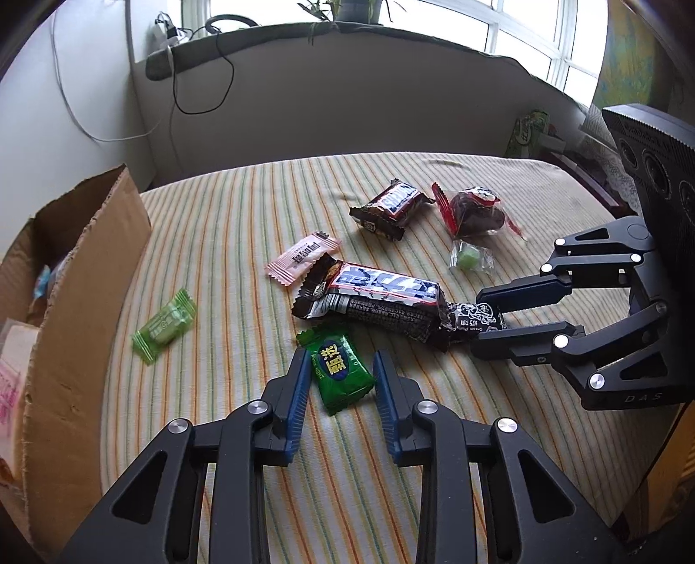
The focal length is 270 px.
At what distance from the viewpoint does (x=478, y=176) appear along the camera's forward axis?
0.876ft

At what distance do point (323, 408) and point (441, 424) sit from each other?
0.191 feet

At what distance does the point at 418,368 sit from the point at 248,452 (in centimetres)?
9.1

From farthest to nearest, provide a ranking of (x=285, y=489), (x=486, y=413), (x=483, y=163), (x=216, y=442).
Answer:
(x=483, y=163) > (x=486, y=413) > (x=285, y=489) > (x=216, y=442)

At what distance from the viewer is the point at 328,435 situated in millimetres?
101

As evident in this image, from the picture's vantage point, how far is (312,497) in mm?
82

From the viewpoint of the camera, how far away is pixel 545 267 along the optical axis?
0.413ft

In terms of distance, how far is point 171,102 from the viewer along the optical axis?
1.331ft

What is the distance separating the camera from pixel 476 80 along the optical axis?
1.764 ft

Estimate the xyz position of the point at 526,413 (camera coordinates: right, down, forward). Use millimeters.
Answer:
(96, 69, 106)

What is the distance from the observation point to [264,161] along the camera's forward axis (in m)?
0.603

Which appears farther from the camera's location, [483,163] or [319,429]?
[483,163]

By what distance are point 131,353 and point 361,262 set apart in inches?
6.15

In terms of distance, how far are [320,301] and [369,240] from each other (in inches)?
2.61

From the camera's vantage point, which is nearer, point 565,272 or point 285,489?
point 285,489

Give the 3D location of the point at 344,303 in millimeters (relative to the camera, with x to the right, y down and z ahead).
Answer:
(-2, 10, 128)

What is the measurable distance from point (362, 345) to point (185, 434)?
9.3 cm

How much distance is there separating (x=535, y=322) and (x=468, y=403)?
0.080 m

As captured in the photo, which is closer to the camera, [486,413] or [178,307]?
[486,413]

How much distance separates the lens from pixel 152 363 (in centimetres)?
11.5

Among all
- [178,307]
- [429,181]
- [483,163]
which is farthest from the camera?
[483,163]

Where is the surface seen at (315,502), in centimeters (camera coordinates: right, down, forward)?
(-1.2, 9.0, 8.1)

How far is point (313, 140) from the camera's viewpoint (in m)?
0.598
